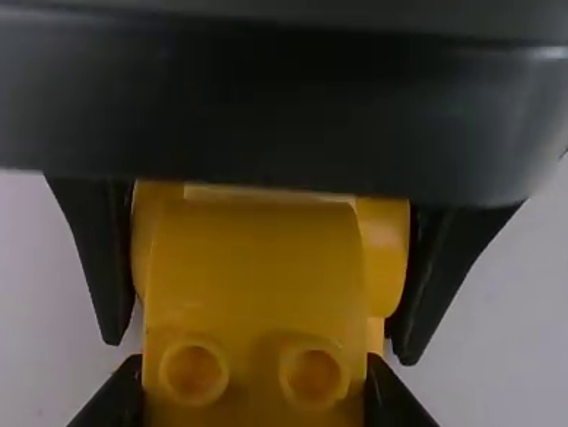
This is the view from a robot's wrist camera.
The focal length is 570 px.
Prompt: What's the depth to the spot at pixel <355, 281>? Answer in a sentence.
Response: That's 3.5 inches.

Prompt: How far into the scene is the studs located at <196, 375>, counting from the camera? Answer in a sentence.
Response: The depth is 3.3 inches.

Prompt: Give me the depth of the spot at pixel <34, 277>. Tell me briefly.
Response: Approximately 5.5 inches.

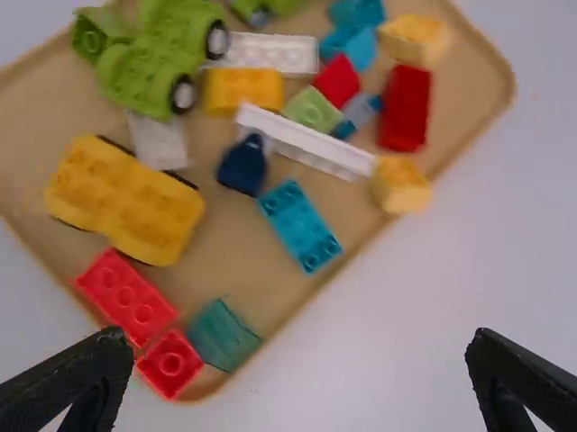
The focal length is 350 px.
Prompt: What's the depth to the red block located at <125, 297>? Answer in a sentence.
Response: That's 9.0 inches.

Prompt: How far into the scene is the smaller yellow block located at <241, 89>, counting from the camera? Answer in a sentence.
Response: The depth is 10.0 inches.

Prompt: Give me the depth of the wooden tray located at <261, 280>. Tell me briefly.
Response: Approximately 10.0 inches.

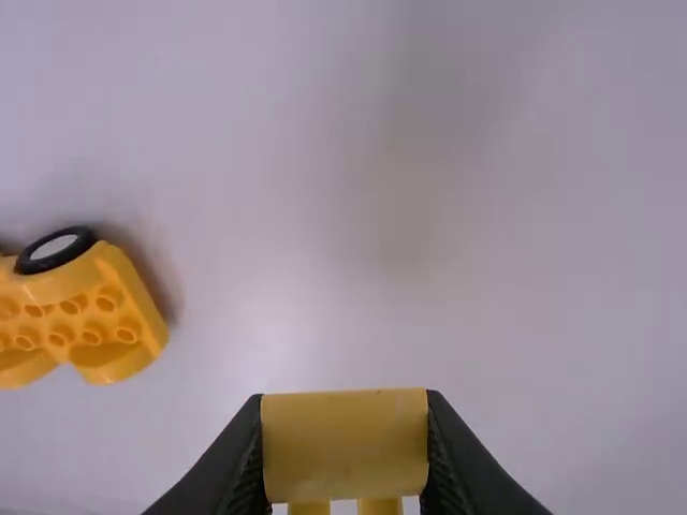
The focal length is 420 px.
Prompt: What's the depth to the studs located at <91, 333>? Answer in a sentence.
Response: That's 6.7 inches.

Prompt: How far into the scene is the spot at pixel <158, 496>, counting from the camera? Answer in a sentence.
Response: The depth is 11.9 inches.

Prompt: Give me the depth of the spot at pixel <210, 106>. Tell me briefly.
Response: Approximately 5.3 inches.

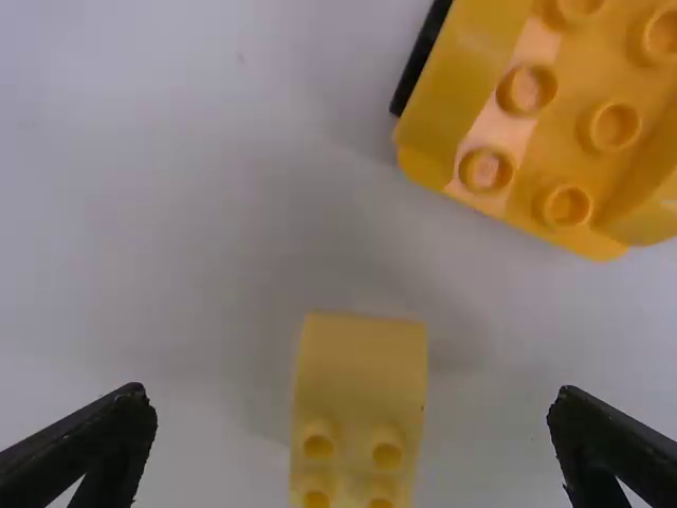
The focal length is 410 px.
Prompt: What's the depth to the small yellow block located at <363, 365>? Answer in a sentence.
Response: That's 3.7 inches.

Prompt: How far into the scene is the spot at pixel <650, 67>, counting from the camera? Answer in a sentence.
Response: The depth is 2.8 inches.

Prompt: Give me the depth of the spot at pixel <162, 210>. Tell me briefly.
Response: Approximately 4.2 inches.

